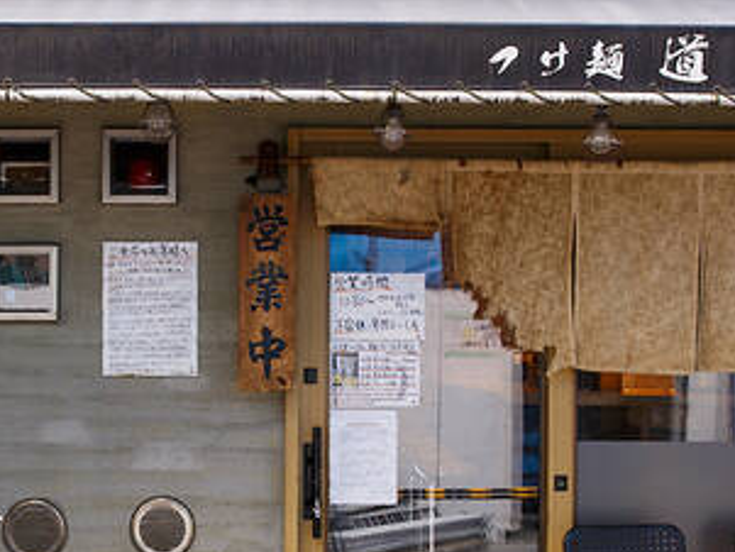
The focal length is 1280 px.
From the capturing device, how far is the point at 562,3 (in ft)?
16.0

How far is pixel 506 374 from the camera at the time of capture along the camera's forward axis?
5838 millimetres

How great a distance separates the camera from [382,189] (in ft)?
18.9

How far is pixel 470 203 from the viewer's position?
18.8 ft

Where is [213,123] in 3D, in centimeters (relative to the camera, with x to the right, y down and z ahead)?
(-68, -69, 599)

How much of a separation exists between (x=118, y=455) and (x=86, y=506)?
0.27 meters

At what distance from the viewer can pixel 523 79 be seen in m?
4.46

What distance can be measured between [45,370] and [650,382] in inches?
108

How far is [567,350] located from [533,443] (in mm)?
480

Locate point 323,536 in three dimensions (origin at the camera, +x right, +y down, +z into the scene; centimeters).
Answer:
(-19, 118, 585)

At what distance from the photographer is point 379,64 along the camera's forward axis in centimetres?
453

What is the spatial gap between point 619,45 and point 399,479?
2377 millimetres

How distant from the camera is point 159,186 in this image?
19.7ft

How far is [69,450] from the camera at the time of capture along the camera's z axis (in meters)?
6.02

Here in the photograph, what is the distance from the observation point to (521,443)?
5.82 m

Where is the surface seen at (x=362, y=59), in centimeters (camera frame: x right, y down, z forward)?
(-1, -75, 454)

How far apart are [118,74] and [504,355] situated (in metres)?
2.18

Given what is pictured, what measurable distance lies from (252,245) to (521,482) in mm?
1610
